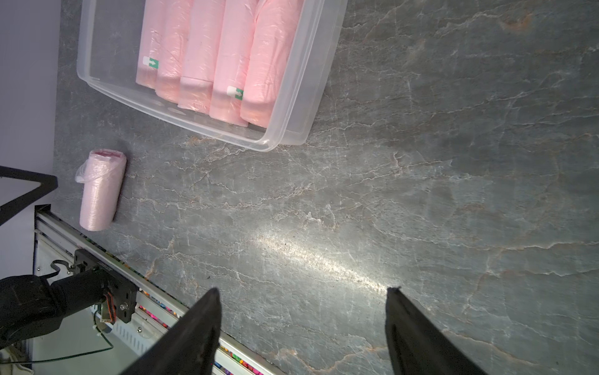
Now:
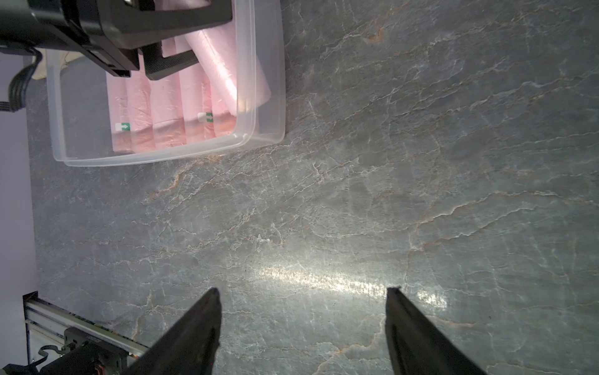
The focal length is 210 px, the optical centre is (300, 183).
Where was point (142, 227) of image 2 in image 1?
[175, 171]
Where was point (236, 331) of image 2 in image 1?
[260, 299]
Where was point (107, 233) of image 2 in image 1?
[136, 167]
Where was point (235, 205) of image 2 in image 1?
[288, 175]
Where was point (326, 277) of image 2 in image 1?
[376, 274]
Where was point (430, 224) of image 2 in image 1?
[517, 253]
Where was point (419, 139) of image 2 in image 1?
[535, 157]
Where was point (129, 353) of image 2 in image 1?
[139, 289]
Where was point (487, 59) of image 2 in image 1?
out of view
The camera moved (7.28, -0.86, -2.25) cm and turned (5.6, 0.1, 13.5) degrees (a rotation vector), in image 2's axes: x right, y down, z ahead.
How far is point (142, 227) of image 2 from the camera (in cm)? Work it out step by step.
In image 1: (175, 171)
Lens distortion: small
With the camera's turn undone = (175, 171) rotated by (-5.6, -0.1, -13.5) degrees = (177, 221)
Shift in x = 177 − 142 = 35 px
Pixels from centre = 177 − 300 = -123 px
Depth = (focal length × move right − pixels from centre × move ahead) ÷ shift = (210 × 7.28 − (-123) × (-2.25)) ÷ 35 = (1528.8 − 276.75) ÷ 35 = 1252.05 ÷ 35 = 35.8 cm
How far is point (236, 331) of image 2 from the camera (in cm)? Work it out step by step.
In image 1: (260, 299)
Lens distortion: small, but non-square pixels can throw off triangulation
Depth ≈ 28.6 cm
